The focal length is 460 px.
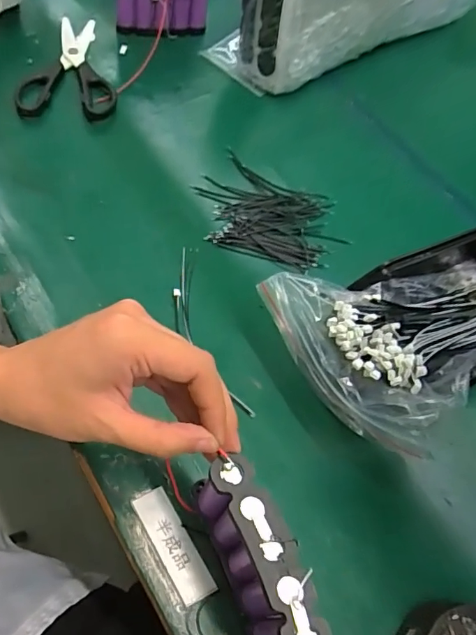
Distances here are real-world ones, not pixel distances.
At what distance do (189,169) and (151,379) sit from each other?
1.051 feet

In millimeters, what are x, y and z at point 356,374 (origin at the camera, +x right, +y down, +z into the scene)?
(80, 49, 366)

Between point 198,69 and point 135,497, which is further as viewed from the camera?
point 198,69

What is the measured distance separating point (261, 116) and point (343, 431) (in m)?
0.398

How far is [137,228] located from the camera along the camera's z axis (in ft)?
1.531

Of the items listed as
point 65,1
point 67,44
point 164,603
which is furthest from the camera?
point 65,1

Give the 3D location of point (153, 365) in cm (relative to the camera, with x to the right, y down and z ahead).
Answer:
(-4.4, 2.6, 22.4)

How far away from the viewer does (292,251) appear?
0.492m

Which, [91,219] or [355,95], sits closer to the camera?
[91,219]

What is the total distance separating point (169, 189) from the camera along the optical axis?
0.506m

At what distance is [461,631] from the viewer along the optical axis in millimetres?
317

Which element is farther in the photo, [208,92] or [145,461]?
[208,92]

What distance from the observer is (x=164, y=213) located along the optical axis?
484mm

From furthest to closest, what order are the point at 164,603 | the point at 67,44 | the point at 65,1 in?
the point at 65,1, the point at 67,44, the point at 164,603

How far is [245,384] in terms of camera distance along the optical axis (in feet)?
1.293

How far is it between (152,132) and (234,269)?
0.196 meters

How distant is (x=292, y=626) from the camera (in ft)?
0.684

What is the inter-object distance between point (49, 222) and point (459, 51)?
0.617 meters

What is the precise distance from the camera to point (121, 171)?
20.17 inches

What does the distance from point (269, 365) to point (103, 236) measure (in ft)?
0.667

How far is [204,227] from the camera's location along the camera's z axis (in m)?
0.483

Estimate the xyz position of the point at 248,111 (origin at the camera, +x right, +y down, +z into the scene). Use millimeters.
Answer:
(-4, -228, 623)

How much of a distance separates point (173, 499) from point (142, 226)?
0.890ft
